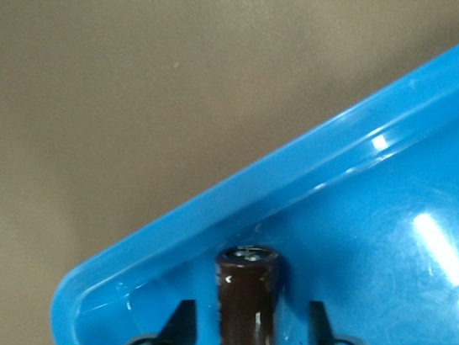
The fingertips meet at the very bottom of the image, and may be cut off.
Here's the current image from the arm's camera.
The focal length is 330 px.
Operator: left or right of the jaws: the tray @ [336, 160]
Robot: right
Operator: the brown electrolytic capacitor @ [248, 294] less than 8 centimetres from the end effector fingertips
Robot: yep
